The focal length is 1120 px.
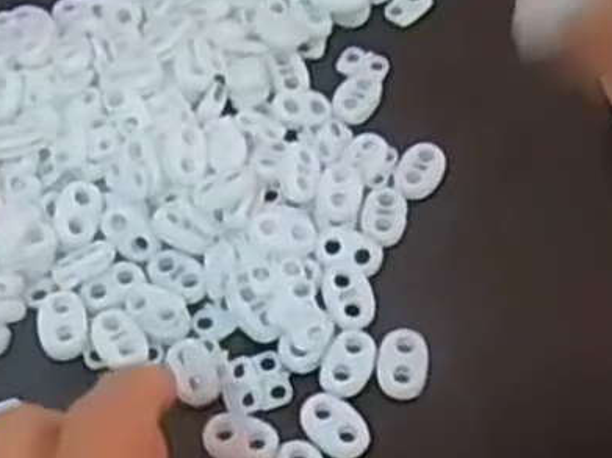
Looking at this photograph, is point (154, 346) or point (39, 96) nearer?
point (154, 346)

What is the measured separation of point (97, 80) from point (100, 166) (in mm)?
37

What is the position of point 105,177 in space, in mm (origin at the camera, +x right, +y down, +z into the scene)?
(-68, -17, 375)

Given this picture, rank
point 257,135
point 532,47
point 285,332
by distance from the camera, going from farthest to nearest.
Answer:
point 257,135
point 285,332
point 532,47

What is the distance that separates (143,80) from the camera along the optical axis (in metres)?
0.387

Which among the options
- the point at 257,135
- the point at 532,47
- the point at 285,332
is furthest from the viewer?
the point at 257,135

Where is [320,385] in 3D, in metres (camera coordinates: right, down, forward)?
(0.004, 0.048, 0.343)

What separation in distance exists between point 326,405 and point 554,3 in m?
0.150

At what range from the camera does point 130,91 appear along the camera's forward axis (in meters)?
0.384

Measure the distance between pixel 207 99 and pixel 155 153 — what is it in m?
0.033

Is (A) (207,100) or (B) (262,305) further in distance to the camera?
(A) (207,100)

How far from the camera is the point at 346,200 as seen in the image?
1.233ft

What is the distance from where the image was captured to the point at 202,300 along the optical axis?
359 mm

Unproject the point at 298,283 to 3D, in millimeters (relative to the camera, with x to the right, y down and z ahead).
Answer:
(-3, 17, 353)

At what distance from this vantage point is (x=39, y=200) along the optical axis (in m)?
0.367

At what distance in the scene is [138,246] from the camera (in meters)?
0.369

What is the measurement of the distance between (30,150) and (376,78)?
12.8 cm

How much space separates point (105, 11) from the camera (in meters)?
0.420

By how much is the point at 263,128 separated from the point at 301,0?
63 millimetres

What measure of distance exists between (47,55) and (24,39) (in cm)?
1.5

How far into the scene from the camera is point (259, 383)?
0.344 metres

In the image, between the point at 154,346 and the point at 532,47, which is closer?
the point at 532,47

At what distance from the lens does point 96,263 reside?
36.4cm
